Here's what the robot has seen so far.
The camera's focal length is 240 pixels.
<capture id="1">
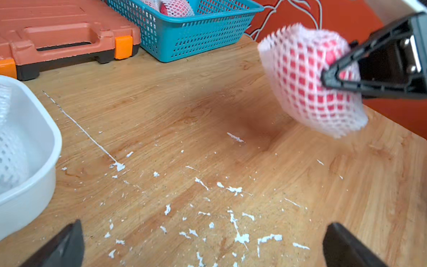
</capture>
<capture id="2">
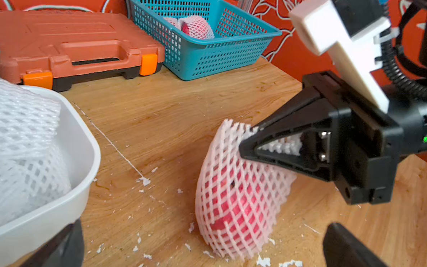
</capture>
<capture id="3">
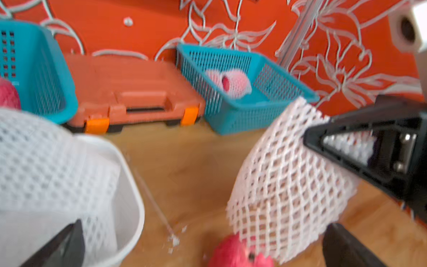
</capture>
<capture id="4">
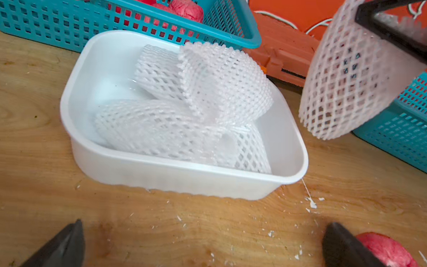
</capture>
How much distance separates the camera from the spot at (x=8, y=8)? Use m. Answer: 0.237
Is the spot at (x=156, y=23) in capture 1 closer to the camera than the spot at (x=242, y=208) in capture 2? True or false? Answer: false
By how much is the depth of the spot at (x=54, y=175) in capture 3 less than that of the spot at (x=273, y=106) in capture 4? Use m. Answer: 0.111
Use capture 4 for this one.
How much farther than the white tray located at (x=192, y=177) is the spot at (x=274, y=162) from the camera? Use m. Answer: 0.083
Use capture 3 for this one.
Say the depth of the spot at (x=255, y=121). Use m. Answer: 0.568
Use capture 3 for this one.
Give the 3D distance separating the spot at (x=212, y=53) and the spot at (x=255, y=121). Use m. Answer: 0.230
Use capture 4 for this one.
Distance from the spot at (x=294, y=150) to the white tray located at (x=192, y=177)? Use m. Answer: 0.128
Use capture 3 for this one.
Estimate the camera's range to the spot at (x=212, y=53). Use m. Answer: 0.663
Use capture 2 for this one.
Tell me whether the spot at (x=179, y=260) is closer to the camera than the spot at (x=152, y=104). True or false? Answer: true
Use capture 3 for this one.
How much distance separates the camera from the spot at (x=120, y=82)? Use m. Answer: 0.454
